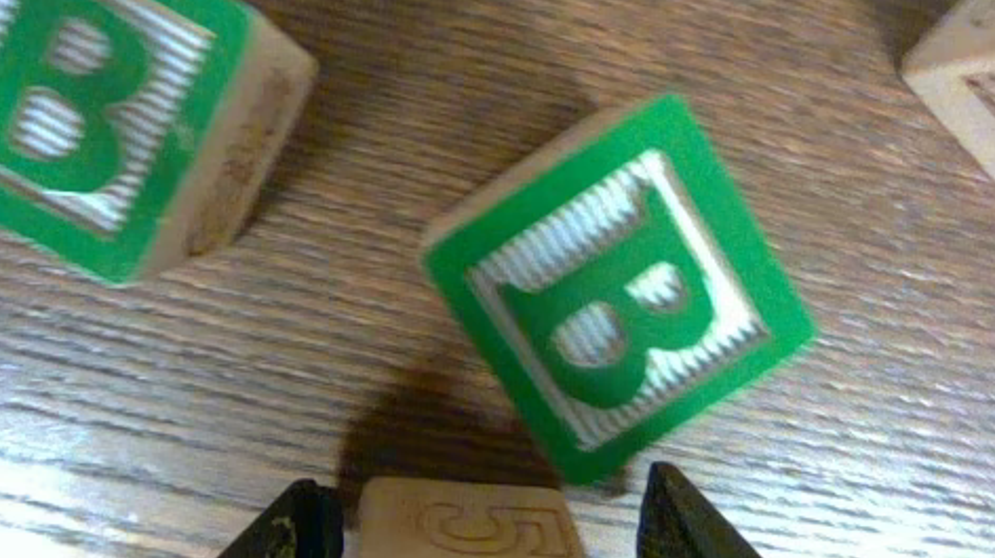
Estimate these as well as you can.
Query: the green-faced cube seen at <81, 95> less than 3 centimetres from the end effector fingertips
Write 1 for yes and 0 for no.
Result: 0
